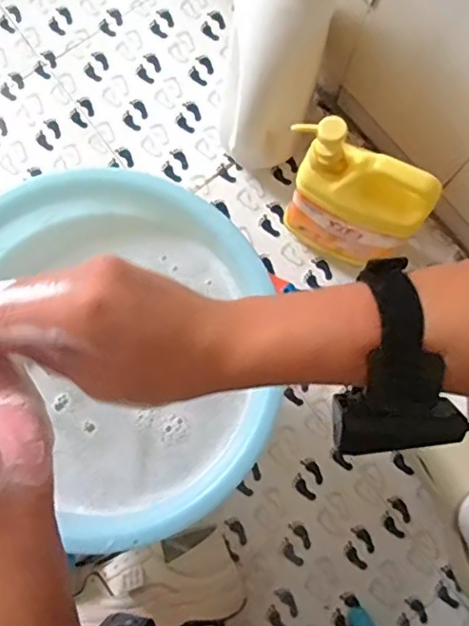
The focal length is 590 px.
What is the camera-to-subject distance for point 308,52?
2.247 feet

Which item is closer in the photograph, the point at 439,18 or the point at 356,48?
the point at 439,18

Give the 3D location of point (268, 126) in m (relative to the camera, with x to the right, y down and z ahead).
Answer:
(0.041, -0.226, 0.713)

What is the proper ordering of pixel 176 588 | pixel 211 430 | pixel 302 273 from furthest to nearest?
pixel 302 273, pixel 176 588, pixel 211 430

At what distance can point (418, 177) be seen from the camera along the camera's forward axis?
0.61 meters

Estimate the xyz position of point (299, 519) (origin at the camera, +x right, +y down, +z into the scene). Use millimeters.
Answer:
(81, 263, 767)

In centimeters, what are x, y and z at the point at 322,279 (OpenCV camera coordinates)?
(12.2, -4.7, 82.9)

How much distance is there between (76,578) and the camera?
2.197 ft

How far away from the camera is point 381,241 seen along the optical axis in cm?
71.2

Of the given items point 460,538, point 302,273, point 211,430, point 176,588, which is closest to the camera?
point 211,430

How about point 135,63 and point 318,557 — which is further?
point 135,63

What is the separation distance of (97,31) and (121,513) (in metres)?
0.72

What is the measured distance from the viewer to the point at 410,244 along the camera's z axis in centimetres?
84.9

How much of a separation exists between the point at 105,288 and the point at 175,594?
19.12 inches

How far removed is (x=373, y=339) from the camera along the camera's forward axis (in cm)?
29.7

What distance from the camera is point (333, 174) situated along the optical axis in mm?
648

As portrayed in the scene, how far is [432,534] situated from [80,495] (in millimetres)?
463

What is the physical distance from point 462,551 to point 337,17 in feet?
2.19

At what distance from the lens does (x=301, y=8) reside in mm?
615

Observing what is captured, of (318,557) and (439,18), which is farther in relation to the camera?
(318,557)

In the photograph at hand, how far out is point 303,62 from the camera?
68.8 centimetres

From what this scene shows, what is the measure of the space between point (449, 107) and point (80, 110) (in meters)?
0.51

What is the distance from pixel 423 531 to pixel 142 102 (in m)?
0.71
